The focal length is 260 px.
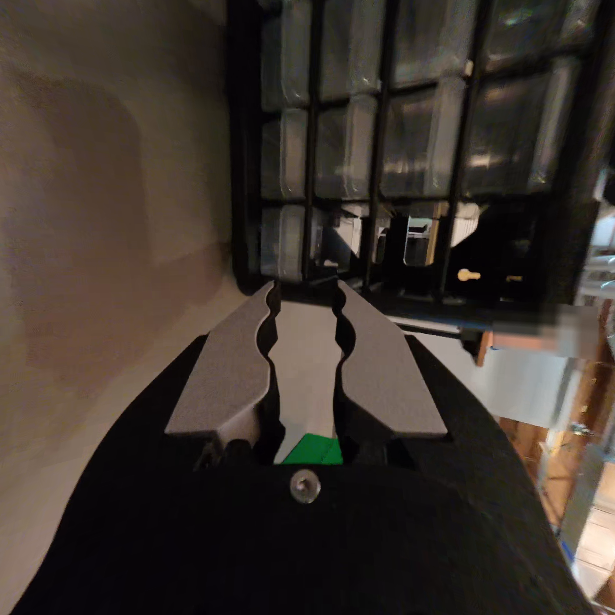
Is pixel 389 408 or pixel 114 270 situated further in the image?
pixel 114 270

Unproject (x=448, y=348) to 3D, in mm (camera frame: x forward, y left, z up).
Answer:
(4276, -2338, -687)

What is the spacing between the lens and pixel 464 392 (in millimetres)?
73

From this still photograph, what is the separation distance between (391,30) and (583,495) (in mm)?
4324

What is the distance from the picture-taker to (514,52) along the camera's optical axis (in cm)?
12.6

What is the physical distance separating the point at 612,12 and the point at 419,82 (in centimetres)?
7.4

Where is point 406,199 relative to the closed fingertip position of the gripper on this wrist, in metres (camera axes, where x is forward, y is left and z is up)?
(0.008, -0.061, 0.052)

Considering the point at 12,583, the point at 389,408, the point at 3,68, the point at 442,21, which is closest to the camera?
the point at 389,408

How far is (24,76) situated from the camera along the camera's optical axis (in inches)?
3.80

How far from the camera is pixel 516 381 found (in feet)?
13.074

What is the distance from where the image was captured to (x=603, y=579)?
258.1 centimetres

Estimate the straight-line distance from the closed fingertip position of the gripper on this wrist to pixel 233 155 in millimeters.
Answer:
120

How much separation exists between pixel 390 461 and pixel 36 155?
16.6 cm

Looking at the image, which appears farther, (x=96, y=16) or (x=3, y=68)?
(x=96, y=16)

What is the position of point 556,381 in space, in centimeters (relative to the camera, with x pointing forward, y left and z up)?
(378.5, -365.8, -108.8)

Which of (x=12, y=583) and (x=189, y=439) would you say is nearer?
(x=189, y=439)

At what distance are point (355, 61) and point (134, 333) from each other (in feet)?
0.665

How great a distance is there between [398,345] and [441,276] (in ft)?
0.300

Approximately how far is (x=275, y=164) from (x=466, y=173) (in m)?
0.126

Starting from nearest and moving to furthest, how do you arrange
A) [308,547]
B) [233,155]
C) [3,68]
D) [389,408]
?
[308,547]
[389,408]
[3,68]
[233,155]

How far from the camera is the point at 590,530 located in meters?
2.563

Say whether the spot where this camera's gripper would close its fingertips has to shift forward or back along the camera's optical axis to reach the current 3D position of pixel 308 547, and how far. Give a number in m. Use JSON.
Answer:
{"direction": "back", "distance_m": 0.110}

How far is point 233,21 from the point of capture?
0.565 ft

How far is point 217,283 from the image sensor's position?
202mm

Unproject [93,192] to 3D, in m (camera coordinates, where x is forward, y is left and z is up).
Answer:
(0.121, 0.100, 0.054)

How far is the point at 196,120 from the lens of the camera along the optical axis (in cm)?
16.5

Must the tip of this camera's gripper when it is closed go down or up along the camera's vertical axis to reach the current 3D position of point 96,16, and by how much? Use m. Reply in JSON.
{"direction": "up", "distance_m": 0.113}
